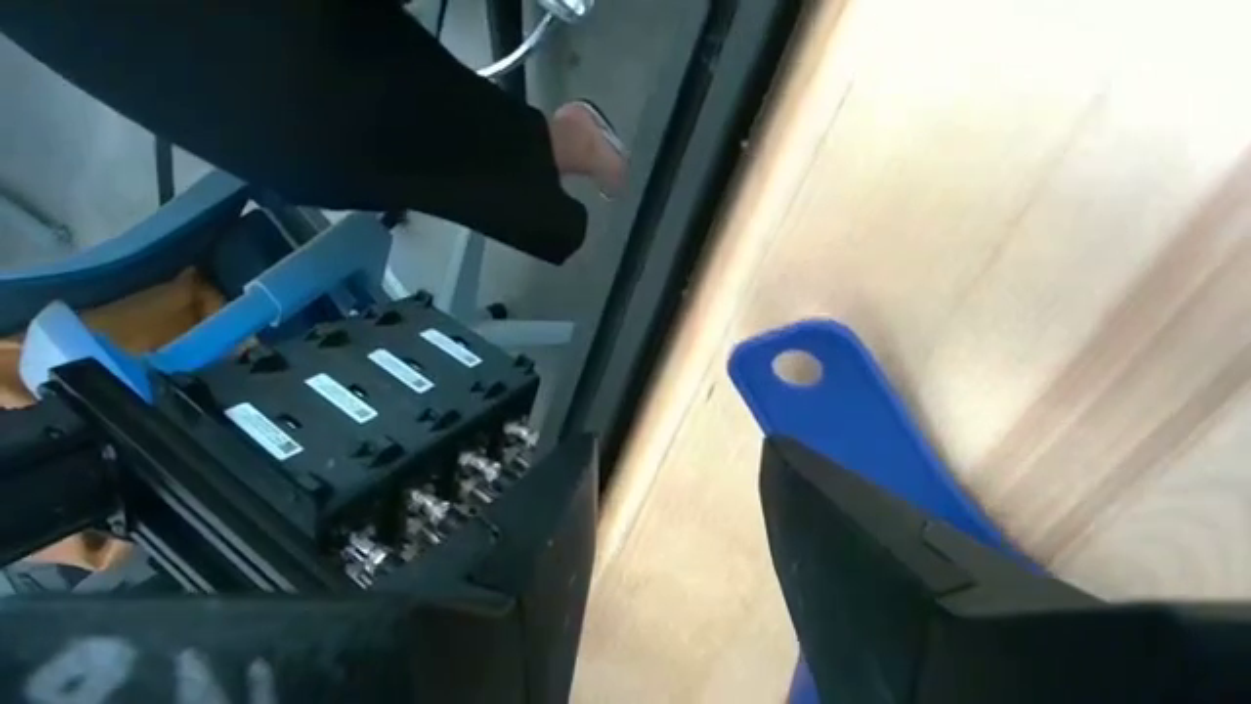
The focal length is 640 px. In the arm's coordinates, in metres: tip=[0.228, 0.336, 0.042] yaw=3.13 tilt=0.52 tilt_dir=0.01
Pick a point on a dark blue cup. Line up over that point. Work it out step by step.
Dark blue cup: at (831, 399)
Spot straight below the gripper: (764, 375)
Error right in the image ≈ 0.014 m
Error up in the image ≈ -0.005 m
Image right, in the arm's axes = (cos(yaw), sin(yaw)) = (cos(3.13), sin(3.13)) = (-1.000, 0.012)
Image up, in the arm's axes = (-sin(yaw), cos(yaw)) = (-0.012, -1.000)
Move = error right × image right + error up × image up = 0.014 × (-1.000, 0.012) + (-0.005) × (-0.012, -1.000) = (-0.014, 0.005) m
New position = tip + move = (0.228, 0.336) + (-0.014, 0.005) = (0.214, 0.341) m
Length of the move = √((-0.014)² + 0.005²) = 0.015 m
Already lined up (within 0.02 m)? 0.015 < 0.02, so yes
